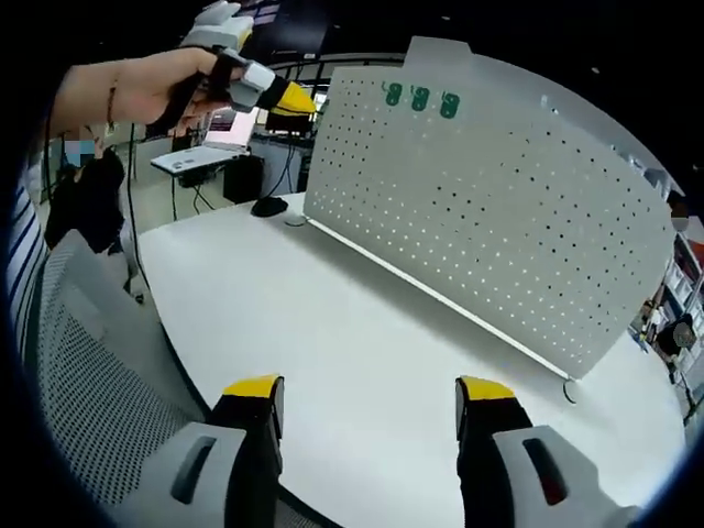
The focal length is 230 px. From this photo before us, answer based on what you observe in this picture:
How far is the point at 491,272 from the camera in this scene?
332 millimetres

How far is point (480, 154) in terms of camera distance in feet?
0.924

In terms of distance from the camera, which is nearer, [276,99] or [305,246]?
[276,99]

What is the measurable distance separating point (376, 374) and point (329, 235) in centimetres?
33.4

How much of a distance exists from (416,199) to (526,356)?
0.341 metres

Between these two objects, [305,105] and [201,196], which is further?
[201,196]

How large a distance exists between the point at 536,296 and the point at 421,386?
0.755 ft

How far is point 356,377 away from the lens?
0.241 metres

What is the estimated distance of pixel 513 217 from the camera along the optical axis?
0.285 metres

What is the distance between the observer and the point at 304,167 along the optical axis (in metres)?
2.123

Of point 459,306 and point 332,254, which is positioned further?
point 332,254

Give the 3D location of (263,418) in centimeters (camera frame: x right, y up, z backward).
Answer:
(-3.7, -5.4, -6.6)

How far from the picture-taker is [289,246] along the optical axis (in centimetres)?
43.0

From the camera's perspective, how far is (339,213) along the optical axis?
475mm

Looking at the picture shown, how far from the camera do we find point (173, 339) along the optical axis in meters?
0.200

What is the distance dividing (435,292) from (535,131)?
321 millimetres

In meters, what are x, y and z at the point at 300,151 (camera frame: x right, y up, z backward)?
(-0.630, 1.164, -2.005)

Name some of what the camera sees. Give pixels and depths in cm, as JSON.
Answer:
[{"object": "white bench", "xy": [330, 363], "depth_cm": 24.9}]
